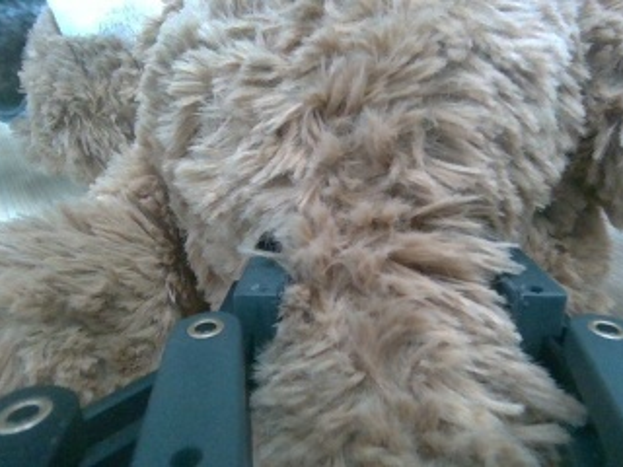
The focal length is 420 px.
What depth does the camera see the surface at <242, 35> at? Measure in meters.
About 0.090 metres.
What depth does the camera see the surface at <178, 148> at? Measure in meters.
About 0.097 metres.
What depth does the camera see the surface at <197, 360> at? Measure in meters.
About 0.062 metres.
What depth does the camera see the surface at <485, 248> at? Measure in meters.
About 0.076 metres.
